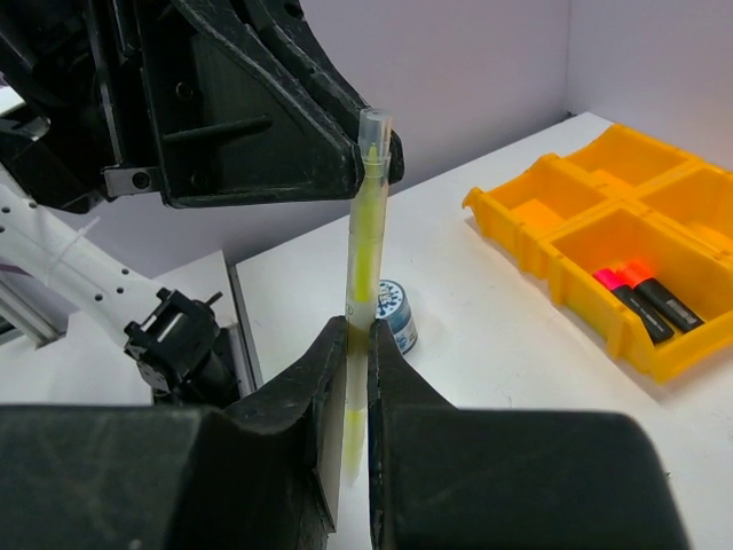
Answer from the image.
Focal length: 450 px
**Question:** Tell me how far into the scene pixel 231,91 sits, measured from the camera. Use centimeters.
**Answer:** That's 13.9 cm.

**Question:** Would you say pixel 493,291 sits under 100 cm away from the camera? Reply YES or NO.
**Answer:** YES

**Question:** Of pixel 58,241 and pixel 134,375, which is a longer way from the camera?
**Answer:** Probably pixel 134,375.

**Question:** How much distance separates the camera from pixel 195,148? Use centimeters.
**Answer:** 15.7 cm from the camera.

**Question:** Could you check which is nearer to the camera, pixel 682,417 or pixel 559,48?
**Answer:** Pixel 682,417 is the nearer one.

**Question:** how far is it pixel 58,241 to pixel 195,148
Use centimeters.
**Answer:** It comes to 35.2 cm.

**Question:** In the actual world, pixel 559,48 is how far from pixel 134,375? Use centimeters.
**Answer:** That's roughly 87.5 cm.

